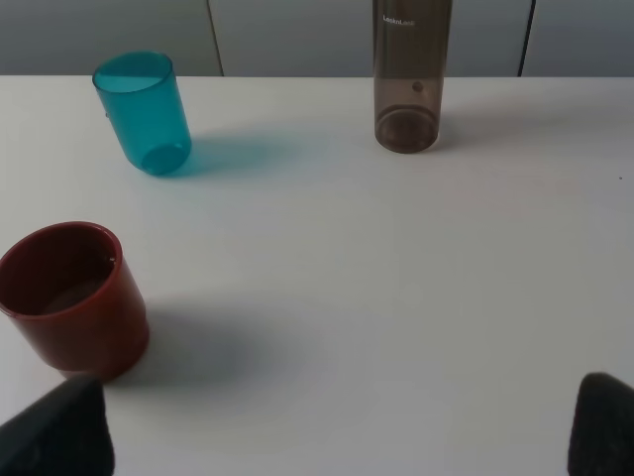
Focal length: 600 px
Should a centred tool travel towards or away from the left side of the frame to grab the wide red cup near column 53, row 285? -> towards
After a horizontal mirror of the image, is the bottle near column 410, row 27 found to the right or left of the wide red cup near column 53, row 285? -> left
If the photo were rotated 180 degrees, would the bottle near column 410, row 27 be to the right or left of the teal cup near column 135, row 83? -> left
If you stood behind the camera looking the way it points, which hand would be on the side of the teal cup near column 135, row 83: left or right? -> left
